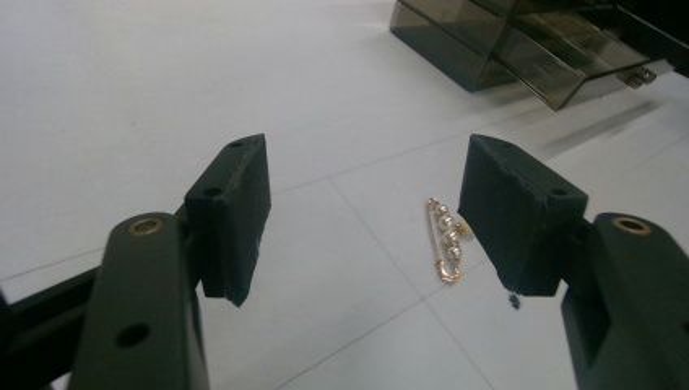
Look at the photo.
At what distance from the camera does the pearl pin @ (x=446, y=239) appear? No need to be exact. Along the camera's viewing axis, the pearl pin @ (x=446, y=239) is 0.20 meters out.
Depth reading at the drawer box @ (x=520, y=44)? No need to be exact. Along the camera's viewing axis, the drawer box @ (x=520, y=44) is 0.29 meters out.
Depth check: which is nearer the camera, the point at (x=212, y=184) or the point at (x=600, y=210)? Of the point at (x=212, y=184) and the point at (x=600, y=210), the camera is closer to the point at (x=212, y=184).
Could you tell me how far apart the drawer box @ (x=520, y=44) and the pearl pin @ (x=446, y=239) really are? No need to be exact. The distance from the drawer box @ (x=520, y=44) to the pearl pin @ (x=446, y=239) is 0.19 meters.
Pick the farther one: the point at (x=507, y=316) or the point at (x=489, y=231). Between the point at (x=507, y=316) and the point at (x=489, y=231), the one lying at greater depth is the point at (x=507, y=316).
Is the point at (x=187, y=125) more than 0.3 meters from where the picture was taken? no
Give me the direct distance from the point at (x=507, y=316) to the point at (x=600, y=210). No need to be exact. distance from the point at (x=507, y=316) to the point at (x=600, y=210) is roughly 0.13 meters
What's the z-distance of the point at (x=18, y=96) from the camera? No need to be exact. The point at (x=18, y=96) is at a depth of 0.22 meters.
